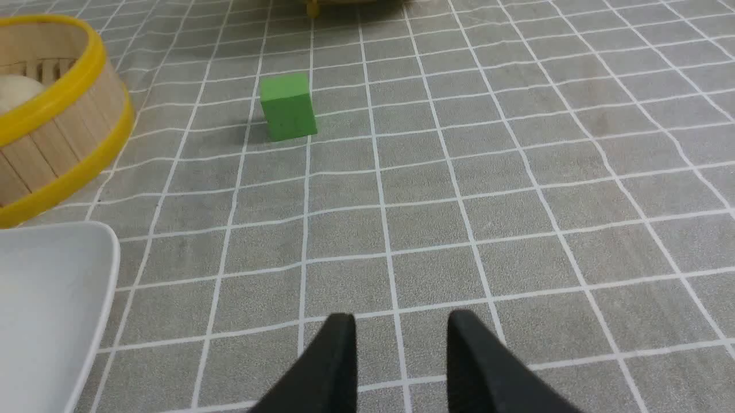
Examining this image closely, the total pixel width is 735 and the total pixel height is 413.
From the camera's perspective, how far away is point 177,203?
13.95 inches

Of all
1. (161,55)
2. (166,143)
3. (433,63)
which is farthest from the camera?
(161,55)

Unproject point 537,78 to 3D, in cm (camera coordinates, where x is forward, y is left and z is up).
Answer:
(42.8, -13.0, 11.3)

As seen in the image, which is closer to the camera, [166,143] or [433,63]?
[166,143]

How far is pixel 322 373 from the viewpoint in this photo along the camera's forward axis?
3.44 inches

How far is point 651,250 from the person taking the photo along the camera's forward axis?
285 millimetres

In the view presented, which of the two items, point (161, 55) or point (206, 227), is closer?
point (206, 227)

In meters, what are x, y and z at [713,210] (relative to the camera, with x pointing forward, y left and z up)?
(0.303, -0.194, 0.003)

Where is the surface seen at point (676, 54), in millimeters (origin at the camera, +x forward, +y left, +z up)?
(433, -246, 134)

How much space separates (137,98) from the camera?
0.468 metres

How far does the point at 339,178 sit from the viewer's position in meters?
0.356

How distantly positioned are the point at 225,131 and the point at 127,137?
80 mm

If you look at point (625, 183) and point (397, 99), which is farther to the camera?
point (397, 99)

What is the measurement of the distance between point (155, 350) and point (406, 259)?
14.1 cm

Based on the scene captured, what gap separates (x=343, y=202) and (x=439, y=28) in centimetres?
25.7

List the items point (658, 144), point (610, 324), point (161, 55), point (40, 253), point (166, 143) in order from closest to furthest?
1. point (610, 324)
2. point (40, 253)
3. point (658, 144)
4. point (166, 143)
5. point (161, 55)

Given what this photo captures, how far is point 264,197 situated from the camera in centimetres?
34.9

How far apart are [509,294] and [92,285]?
0.734 ft

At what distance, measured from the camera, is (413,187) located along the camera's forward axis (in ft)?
1.122

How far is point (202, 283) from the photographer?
299 mm

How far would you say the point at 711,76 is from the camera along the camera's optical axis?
0.404 meters

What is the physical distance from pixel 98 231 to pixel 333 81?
234mm

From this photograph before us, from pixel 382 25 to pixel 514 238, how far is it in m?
0.314
